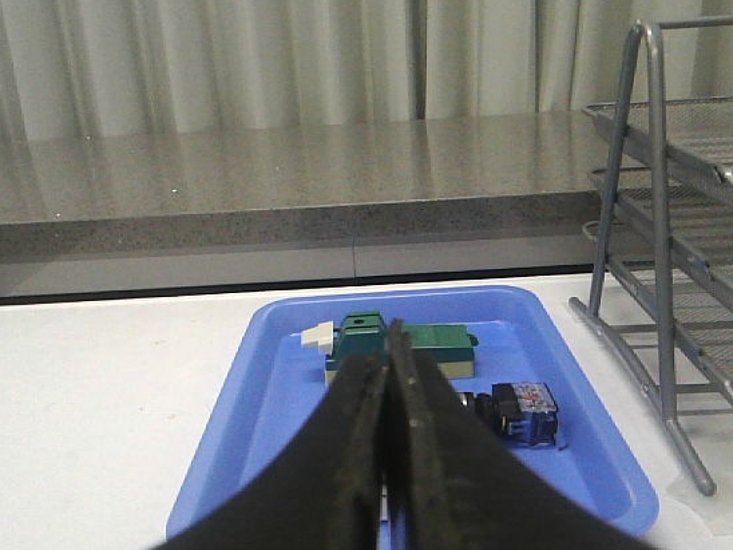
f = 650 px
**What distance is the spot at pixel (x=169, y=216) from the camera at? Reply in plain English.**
From the lens, the spot at pixel (x=169, y=216) is about 71.3 cm away.

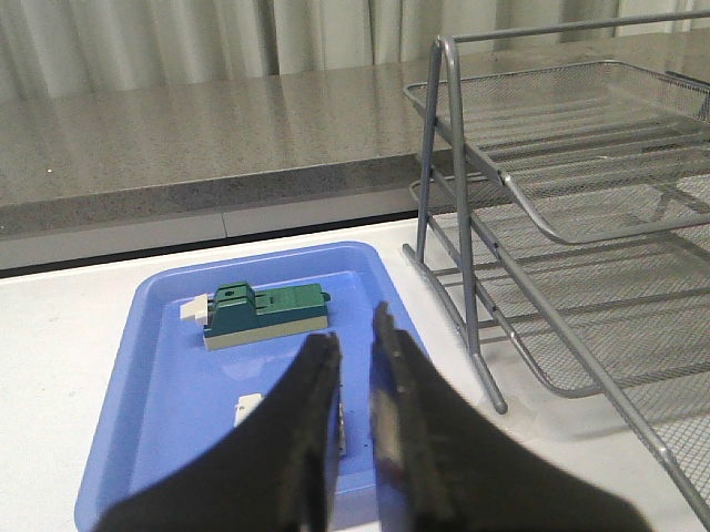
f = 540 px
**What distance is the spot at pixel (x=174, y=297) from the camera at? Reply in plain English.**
From the lens, the spot at pixel (x=174, y=297) is about 59.8 cm away.

